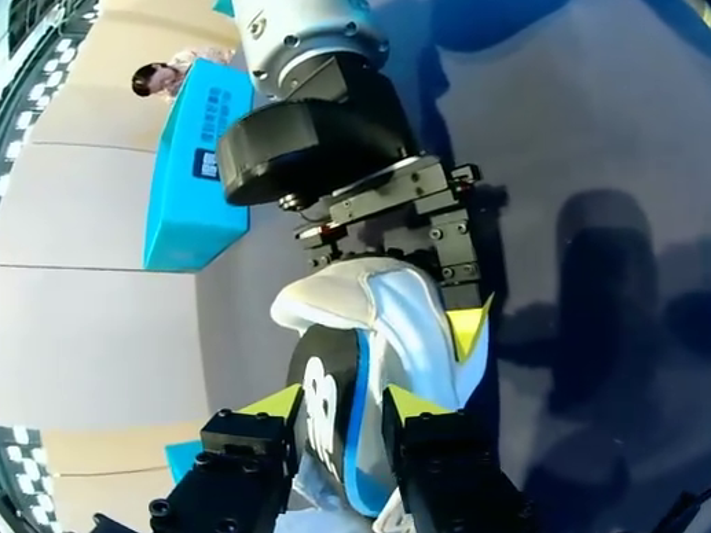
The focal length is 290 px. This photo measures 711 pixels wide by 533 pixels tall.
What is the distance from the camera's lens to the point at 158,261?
0.481 m

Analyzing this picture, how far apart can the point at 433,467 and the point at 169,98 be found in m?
2.044

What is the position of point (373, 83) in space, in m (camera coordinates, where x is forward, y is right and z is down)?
(0.135, 0.010, -0.100)

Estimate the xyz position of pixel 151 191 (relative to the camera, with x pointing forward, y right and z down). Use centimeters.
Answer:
(56.4, -49.1, -18.7)

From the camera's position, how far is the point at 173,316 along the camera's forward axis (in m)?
1.319

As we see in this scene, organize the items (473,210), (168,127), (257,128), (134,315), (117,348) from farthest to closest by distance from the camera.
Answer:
(134,315), (117,348), (168,127), (473,210), (257,128)

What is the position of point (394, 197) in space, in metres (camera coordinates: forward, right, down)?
(0.140, 0.019, -0.034)

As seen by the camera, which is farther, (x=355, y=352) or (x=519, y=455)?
(x=519, y=455)

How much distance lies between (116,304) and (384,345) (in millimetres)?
1568

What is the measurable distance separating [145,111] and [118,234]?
0.982 metres

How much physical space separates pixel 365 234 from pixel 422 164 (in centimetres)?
13.6

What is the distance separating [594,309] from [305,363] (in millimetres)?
166

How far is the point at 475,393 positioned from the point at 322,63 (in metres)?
0.231

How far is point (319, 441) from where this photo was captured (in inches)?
4.38

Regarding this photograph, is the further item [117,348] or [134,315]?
[134,315]

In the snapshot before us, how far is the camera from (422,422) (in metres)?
0.082

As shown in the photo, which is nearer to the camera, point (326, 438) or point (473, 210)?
point (326, 438)

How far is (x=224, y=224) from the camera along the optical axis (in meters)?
0.400

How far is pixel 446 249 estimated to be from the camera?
0.460 ft

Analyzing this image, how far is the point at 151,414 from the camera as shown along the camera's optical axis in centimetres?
103.7

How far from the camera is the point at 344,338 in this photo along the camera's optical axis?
0.389 ft

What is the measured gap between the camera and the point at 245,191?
0.114m

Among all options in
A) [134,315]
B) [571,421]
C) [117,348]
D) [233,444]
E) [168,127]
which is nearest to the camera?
[233,444]
